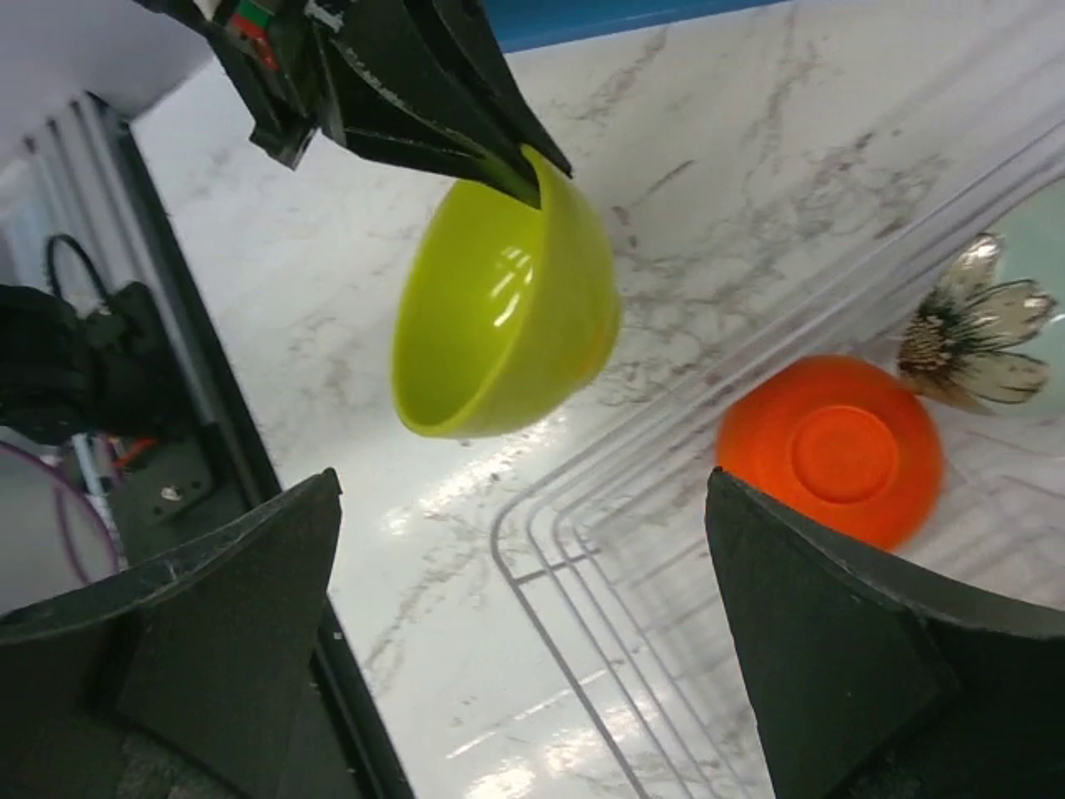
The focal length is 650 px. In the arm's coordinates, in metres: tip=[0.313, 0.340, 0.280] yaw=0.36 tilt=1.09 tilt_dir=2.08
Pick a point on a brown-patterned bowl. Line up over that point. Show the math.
Brown-patterned bowl: pixel (982, 333)
Spot straight below the gripper: (644, 517)
Gap right in the picture ≈ 0.152 m
Gap up in the picture ≈ 0.068 m
Picture right, in the arm's axes = (cos(yaw), sin(yaw)) = (cos(0.36), sin(0.36)) = (0.936, 0.352)
Picture up, in the arm's axes = (-sin(yaw), cos(yaw)) = (-0.352, 0.936)
Move = gap right × picture right + gap up × picture up = 0.152 × (0.936, 0.352) + 0.068 × (-0.352, 0.936) = (0.118, 0.117) m
Target = tip + move = (0.313, 0.340) + (0.118, 0.117) = (0.431, 0.457) m
Distance to move = √(0.118² + 0.117²) = 0.166 m
Already lined up (within 0.02 m)? 0.166 ≥ 0.02, so no
